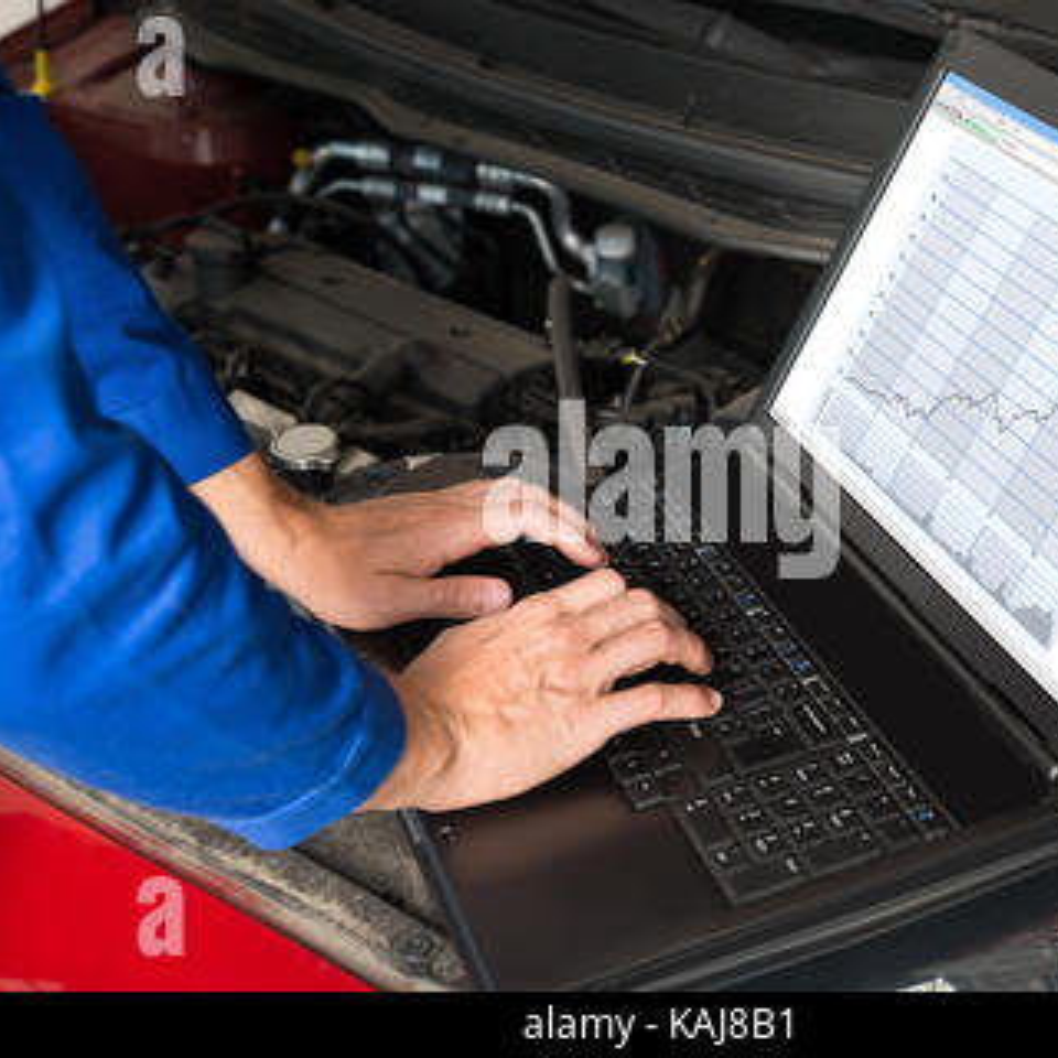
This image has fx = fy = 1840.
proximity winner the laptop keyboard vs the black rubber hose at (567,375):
The laptop keyboard
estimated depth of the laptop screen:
80cm
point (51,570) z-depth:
63cm
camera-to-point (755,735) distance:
80cm
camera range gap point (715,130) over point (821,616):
23cm
